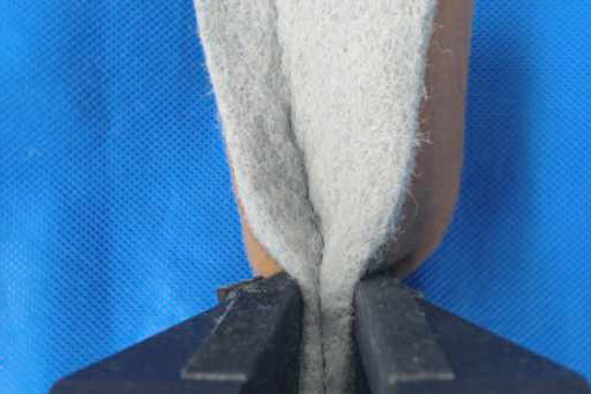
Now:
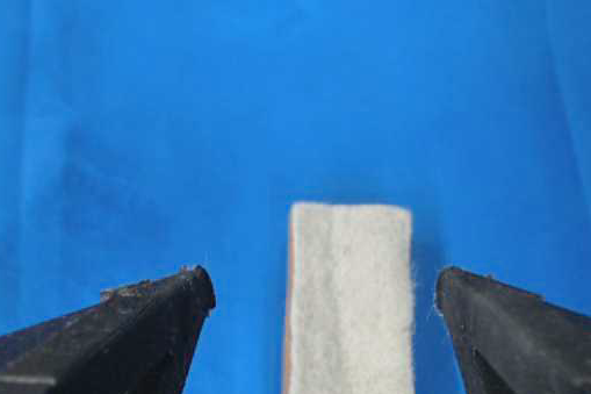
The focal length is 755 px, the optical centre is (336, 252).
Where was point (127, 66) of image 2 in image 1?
out of view
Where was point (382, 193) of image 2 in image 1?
out of view
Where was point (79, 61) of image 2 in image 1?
out of view
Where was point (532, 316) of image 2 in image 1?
on the gripper
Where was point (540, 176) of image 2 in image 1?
out of view
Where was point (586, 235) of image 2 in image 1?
out of view
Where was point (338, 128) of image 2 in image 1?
out of view
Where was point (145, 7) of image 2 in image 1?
out of view
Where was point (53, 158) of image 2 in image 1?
out of view
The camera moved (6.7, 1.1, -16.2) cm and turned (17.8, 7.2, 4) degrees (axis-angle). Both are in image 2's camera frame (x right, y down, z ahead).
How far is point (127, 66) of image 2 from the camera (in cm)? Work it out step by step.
Match in image 1: out of view, so can't triangulate
Depth by eye: about 39.5 cm
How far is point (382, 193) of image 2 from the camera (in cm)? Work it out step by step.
Match in image 1: out of view, so can't triangulate
Depth by eye: about 37.8 cm
